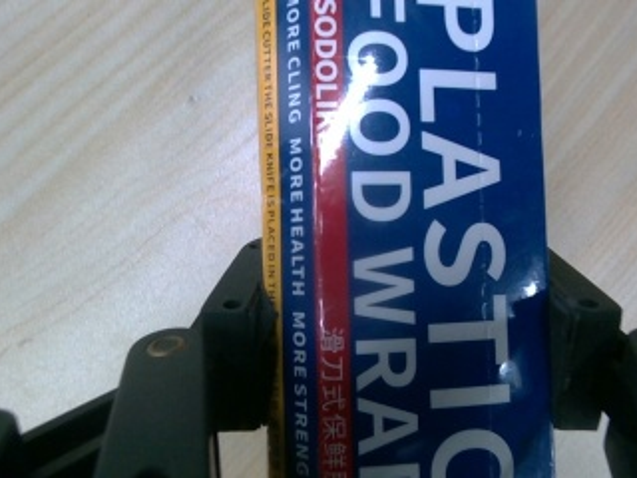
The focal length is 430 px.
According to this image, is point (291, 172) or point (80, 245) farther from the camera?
point (80, 245)

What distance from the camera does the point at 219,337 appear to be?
2.64 inches

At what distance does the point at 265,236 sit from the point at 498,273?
0.118ft

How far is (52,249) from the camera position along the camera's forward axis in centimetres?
12.3

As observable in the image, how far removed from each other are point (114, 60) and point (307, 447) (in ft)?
0.377

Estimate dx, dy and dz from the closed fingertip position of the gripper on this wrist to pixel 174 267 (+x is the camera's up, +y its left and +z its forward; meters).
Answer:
(-0.001, 0.058, 0.012)

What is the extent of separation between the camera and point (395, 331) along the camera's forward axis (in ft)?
0.204

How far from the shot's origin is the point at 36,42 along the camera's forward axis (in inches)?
4.87

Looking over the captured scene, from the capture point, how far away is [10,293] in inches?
4.80

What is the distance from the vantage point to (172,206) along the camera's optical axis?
125mm

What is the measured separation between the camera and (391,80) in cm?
6.4

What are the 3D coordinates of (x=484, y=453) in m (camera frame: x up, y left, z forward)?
(-0.033, -0.026, 0.064)

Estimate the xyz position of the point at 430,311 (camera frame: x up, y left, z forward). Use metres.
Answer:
(-0.011, -0.017, 0.062)

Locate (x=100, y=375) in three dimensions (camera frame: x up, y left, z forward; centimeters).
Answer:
(-3.7, 5.9, 12.3)

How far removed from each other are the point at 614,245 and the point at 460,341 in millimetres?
102

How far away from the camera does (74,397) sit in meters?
0.122

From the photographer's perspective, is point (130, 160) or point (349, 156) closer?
point (349, 156)

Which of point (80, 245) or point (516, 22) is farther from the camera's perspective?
point (80, 245)

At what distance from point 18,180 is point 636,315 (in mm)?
188

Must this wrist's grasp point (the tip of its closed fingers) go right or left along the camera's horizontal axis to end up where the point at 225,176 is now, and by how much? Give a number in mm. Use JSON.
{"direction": "left", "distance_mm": 44}

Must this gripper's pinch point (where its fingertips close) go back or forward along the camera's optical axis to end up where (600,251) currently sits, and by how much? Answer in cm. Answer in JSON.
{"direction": "forward", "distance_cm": 1.9}

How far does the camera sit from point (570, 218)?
0.131m

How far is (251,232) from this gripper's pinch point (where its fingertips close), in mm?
41

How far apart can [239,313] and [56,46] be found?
0.106 meters

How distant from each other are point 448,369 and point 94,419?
53mm
